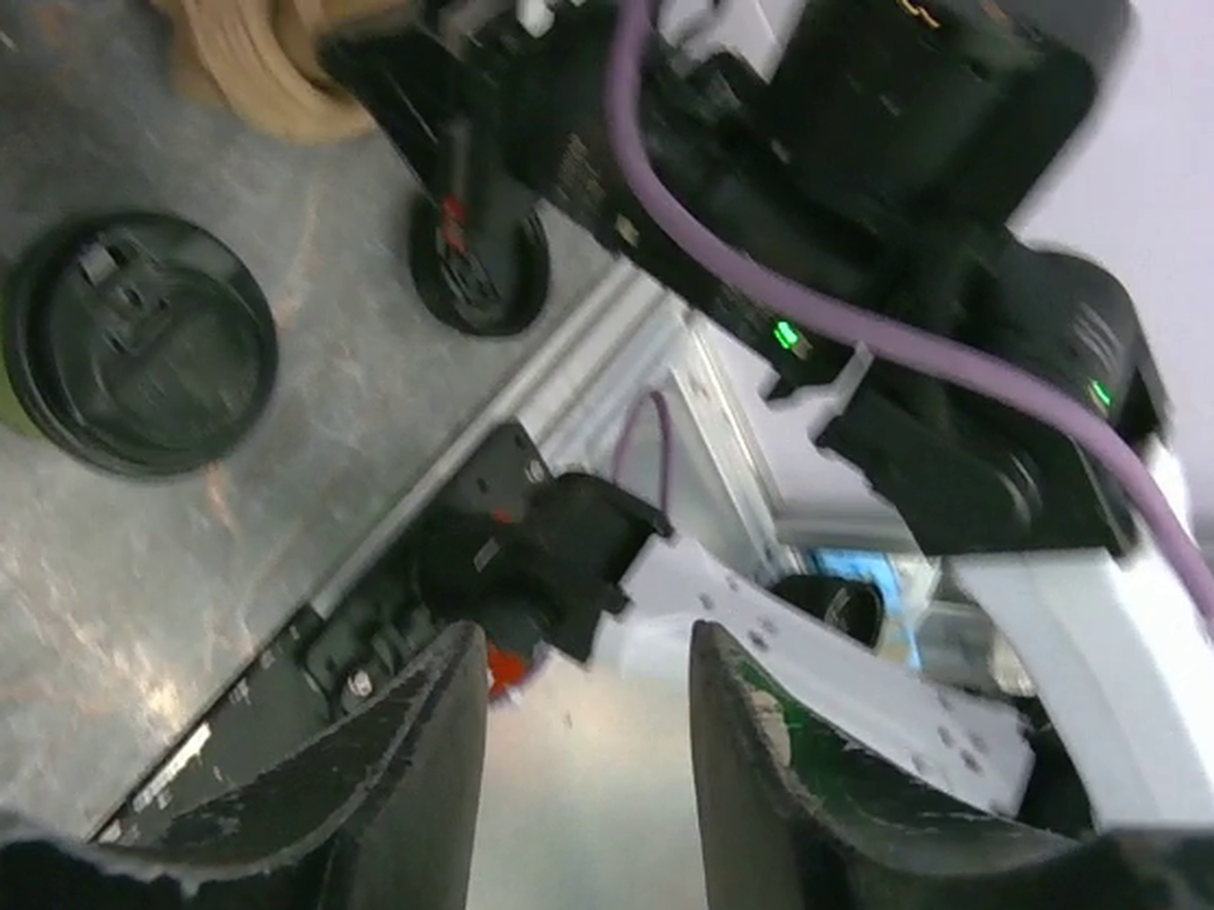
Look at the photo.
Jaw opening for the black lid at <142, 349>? 0.083 metres
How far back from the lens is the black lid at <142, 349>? 0.303 metres
